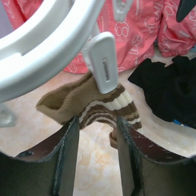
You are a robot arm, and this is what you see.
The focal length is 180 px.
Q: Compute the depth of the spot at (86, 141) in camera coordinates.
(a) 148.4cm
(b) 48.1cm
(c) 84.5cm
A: b
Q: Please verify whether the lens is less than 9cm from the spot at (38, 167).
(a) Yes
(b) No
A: a
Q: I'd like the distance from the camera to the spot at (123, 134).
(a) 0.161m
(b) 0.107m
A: b
